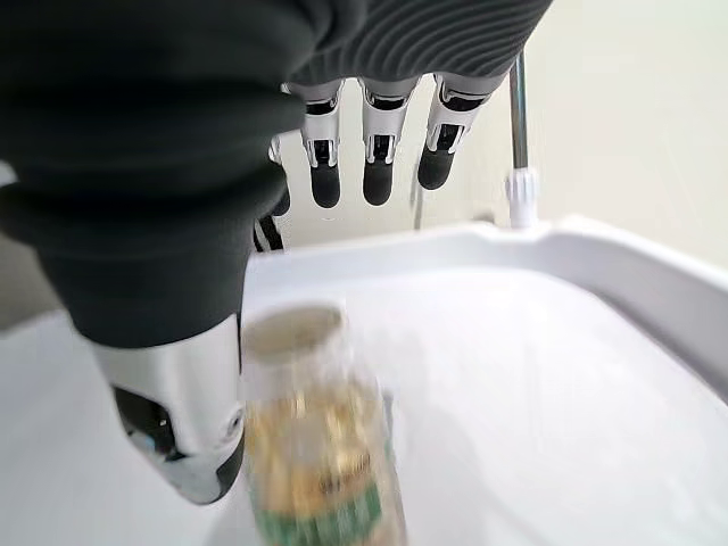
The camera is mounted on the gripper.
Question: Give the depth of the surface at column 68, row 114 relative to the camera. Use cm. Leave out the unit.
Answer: 4.0

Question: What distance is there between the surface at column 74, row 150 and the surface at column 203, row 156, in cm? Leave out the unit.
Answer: 1.4

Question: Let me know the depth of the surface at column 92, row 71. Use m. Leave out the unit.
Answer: 0.038

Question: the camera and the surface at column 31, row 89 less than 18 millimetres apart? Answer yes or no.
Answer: No

